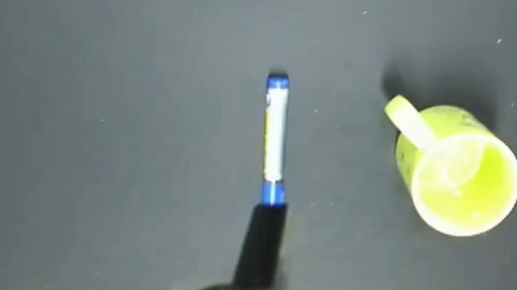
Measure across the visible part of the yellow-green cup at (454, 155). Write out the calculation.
Actual size ≈ 11.3 cm
Opposite edges: (434, 107), (485, 230)
Apparent size = √((485 - 434)² + (230 - 107)²) = 133 px
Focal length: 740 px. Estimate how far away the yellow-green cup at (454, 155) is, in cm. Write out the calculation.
Distance from the camera = focal length · actual size / apparent size = 740 · 11.3 / 133 = 62.9 cm
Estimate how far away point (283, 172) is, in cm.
66.2
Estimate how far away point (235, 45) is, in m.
0.625
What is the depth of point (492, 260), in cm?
71.4
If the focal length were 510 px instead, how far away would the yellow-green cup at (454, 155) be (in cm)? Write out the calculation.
Distance from the camera = focal length · actual size / apparent size = 510 · 11.3 / 133 = 43.3 cm
